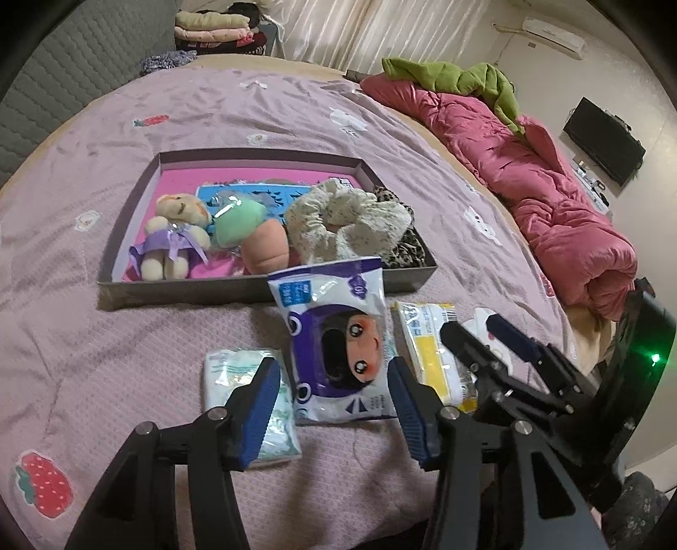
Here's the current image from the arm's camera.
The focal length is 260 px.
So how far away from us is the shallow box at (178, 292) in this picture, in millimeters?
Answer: 163 mm
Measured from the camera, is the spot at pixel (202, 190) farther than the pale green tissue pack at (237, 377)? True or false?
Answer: True
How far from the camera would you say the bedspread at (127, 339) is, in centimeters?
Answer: 14.3 cm
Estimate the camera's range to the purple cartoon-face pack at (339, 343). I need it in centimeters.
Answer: 16.4 cm
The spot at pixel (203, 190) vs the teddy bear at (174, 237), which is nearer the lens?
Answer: The teddy bear at (174, 237)
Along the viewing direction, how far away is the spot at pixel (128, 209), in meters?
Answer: 0.188 m
